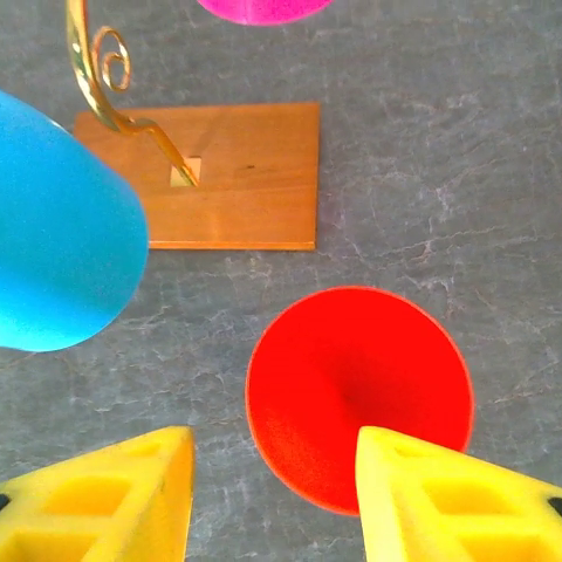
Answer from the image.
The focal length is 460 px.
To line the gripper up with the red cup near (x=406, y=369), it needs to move 5 centimeters right.
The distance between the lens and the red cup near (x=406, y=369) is 18 centimeters.
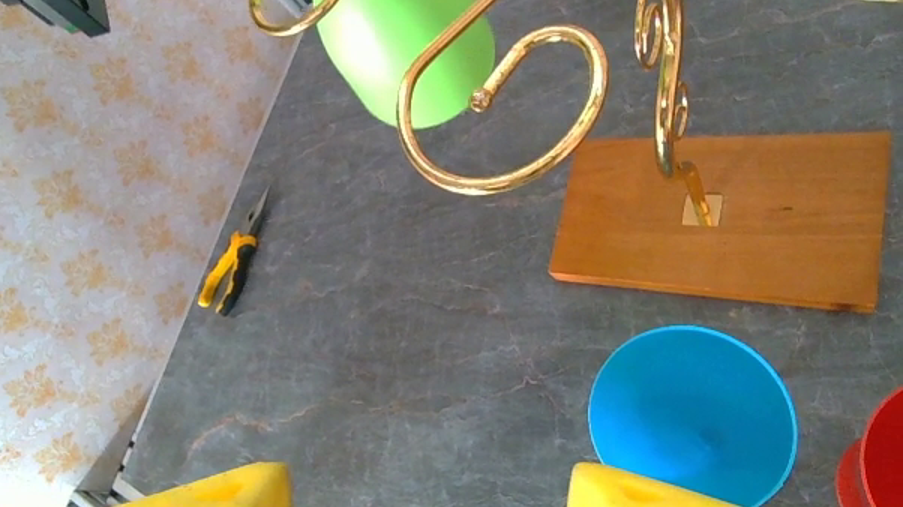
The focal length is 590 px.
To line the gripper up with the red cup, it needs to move 17 centimeters right.
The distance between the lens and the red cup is 22 centimeters.
